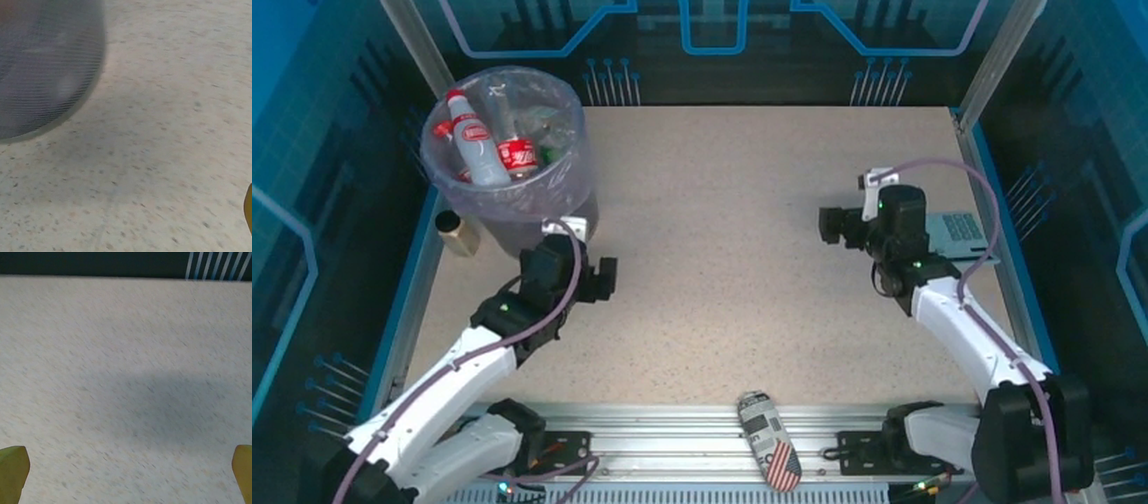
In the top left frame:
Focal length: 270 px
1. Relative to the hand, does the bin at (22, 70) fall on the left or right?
left
